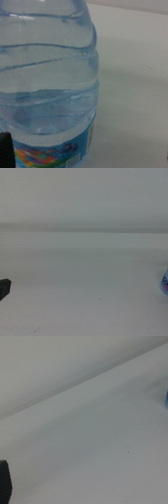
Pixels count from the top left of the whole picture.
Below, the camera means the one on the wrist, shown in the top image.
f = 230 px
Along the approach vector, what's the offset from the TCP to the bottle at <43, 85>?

12.6 centimeters

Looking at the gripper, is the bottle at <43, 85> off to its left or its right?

left

